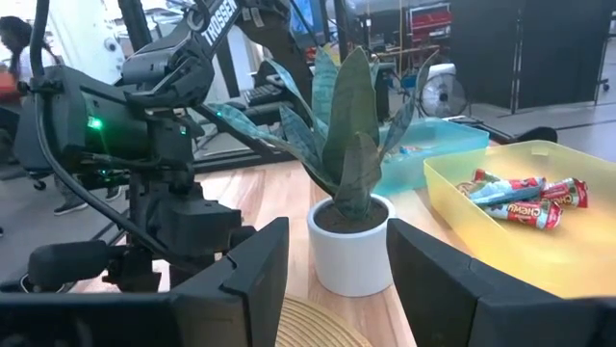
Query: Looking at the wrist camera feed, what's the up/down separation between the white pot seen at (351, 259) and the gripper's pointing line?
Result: down 12.5 cm
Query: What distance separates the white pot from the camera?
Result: 30.1 cm
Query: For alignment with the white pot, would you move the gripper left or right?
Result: right
